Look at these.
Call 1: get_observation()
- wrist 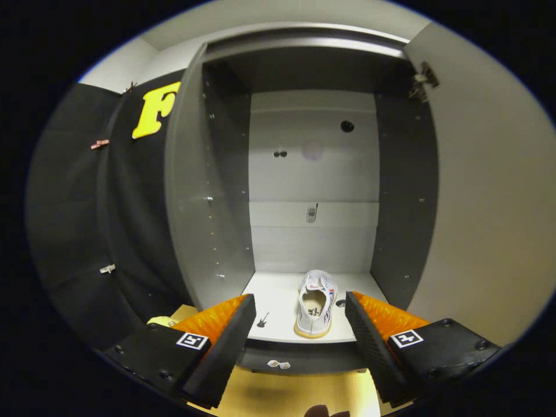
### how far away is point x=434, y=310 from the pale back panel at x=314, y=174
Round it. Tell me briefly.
Looks like 44cm.

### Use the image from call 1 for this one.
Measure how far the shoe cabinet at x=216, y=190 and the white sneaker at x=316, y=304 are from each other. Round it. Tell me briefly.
Approximately 33cm.

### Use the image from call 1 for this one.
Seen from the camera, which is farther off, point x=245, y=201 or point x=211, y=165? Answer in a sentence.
It would be point x=245, y=201.

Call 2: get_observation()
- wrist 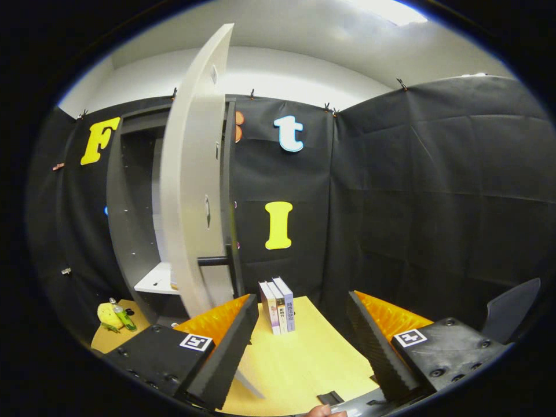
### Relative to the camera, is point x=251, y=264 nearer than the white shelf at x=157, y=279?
No

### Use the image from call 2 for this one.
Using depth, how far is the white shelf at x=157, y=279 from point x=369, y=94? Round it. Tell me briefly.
192cm

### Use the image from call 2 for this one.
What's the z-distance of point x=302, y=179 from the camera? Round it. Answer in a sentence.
I'd estimate 108cm.

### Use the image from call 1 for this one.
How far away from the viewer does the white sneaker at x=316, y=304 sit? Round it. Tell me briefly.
About 34cm.

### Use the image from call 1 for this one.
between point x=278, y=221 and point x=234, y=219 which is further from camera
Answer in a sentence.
Point x=278, y=221 is further away.

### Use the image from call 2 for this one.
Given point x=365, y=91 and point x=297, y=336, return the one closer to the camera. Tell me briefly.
Going with point x=297, y=336.

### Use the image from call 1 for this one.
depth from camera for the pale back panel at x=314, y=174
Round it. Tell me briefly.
48cm from the camera.

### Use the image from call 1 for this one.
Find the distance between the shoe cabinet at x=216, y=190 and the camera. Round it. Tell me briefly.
Close to 33cm.

